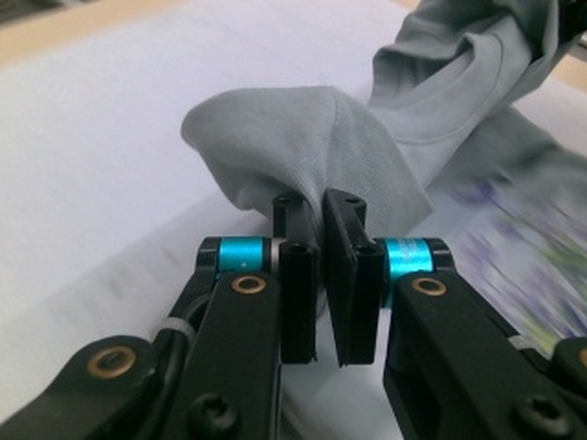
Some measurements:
closer one? pixel <420, 54> / pixel <28, 354>
A. pixel <420, 54> B. pixel <28, 354>
-> B. pixel <28, 354>
In terms of distance to the camera, which is greater: pixel <162, 253> or pixel <538, 149>?
A. pixel <162, 253> B. pixel <538, 149>
-> B. pixel <538, 149>
Which one is closer to the lens, pixel <565, 175> or pixel <195, 30>, in this image?
A. pixel <195, 30> B. pixel <565, 175>
-> B. pixel <565, 175>
What's the camera's distance to pixel <465, 156>?
A. 135.6 centimetres B. 82.1 centimetres C. 30.1 centimetres D. 49.7 centimetres
-> C. 30.1 centimetres
